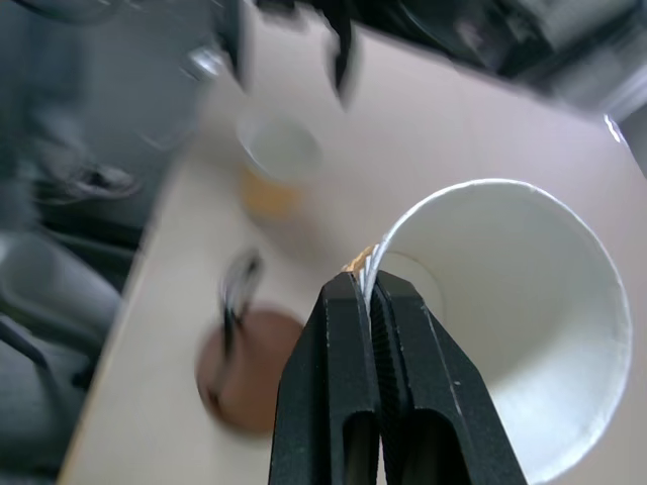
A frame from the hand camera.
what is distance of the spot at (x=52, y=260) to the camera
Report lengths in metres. 0.429 m.
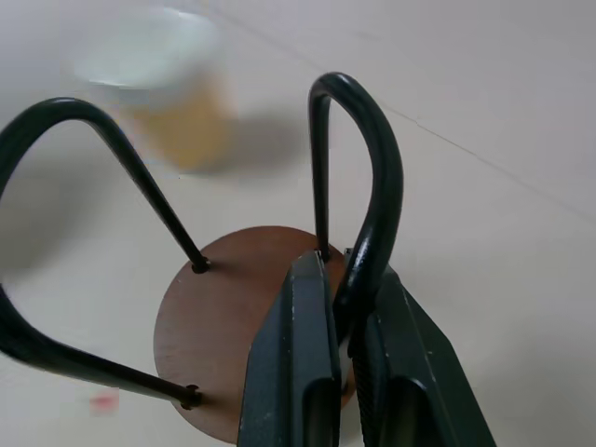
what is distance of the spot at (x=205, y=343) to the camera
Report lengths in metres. 0.124 m.
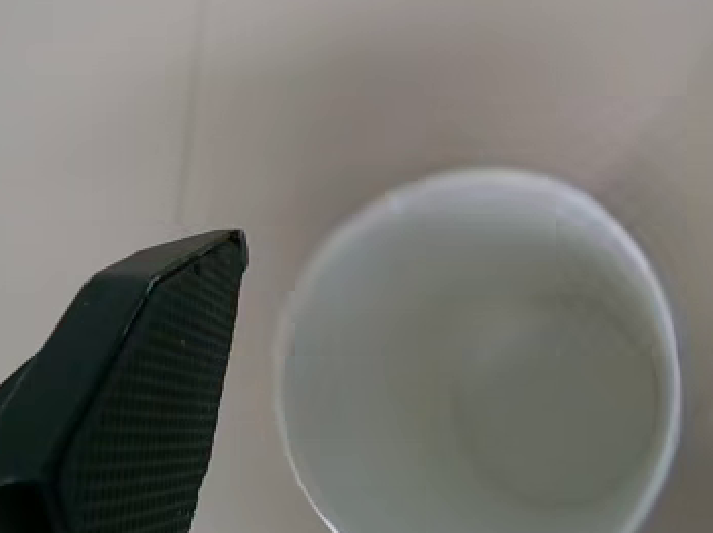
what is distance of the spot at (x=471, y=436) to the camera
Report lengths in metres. 0.200 m.
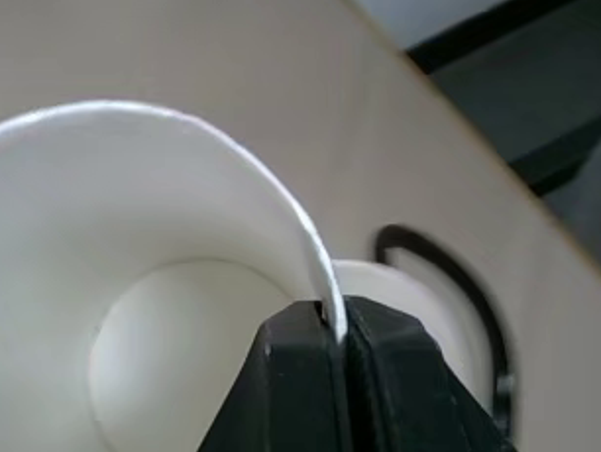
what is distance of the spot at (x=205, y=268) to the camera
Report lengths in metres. 0.152 m.
